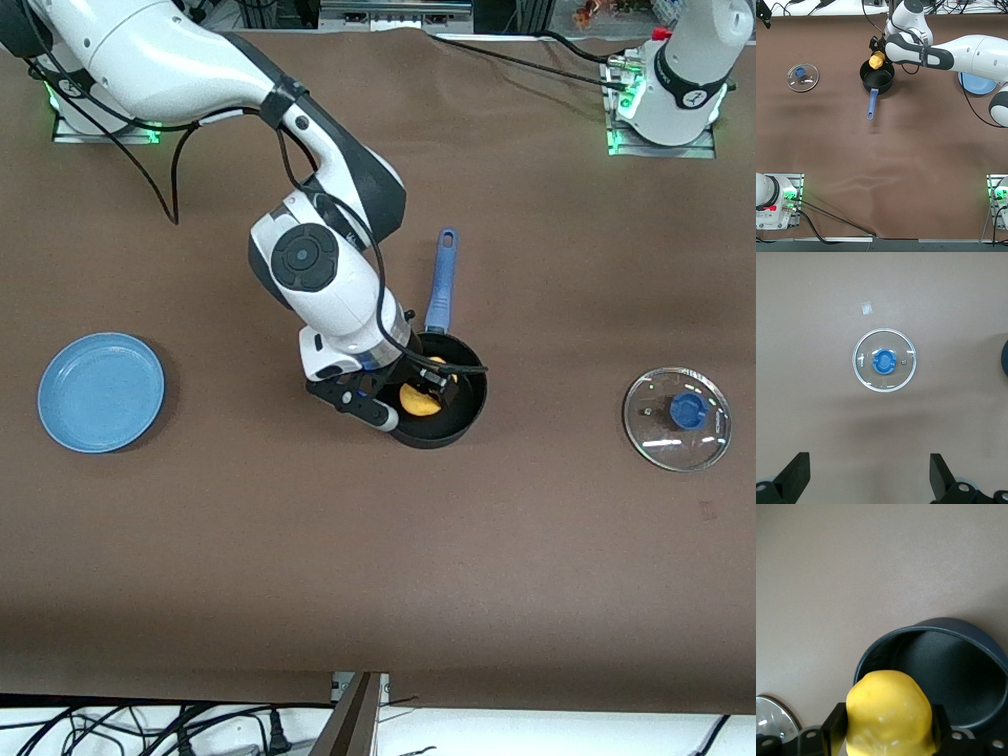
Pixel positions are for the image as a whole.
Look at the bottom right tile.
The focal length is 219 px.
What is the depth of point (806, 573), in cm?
34.2
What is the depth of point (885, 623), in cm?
30.7
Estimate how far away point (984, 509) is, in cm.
23.1
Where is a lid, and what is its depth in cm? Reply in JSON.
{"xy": [766, 715], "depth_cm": 42.7}
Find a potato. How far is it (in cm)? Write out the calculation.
Pixel: (888, 718)
Edge pixels: (848, 719), (932, 719)
Span in the image = 932 - 848 = 84 px
Actual span: about 5.4 cm
Distance = focal length * actual span / span in the image = 219 * 5.4 / 84 = 14.1 cm
